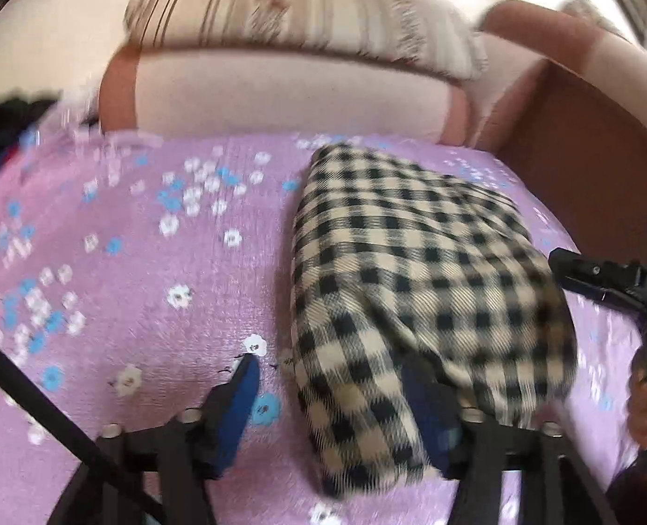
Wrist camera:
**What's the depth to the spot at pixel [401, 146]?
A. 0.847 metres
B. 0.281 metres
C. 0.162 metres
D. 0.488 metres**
D.

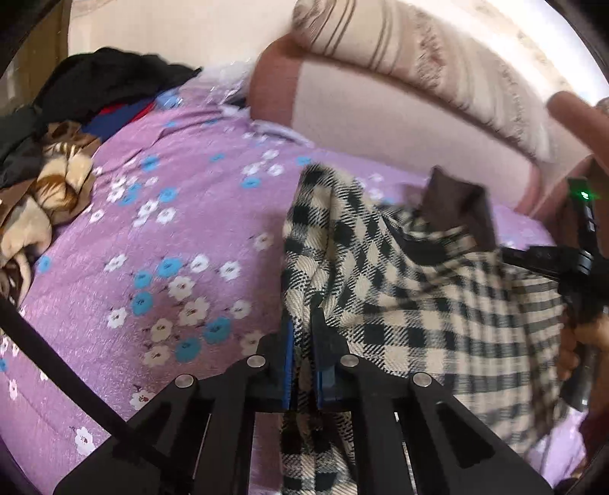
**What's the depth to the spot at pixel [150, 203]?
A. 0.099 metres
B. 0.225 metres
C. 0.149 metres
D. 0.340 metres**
B.

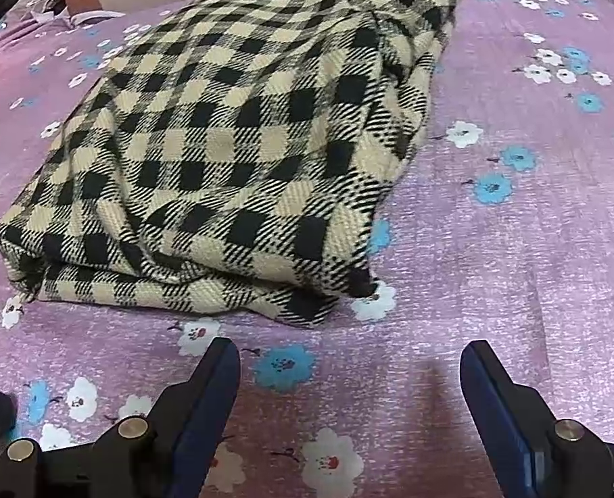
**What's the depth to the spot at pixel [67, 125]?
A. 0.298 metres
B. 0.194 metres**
B.

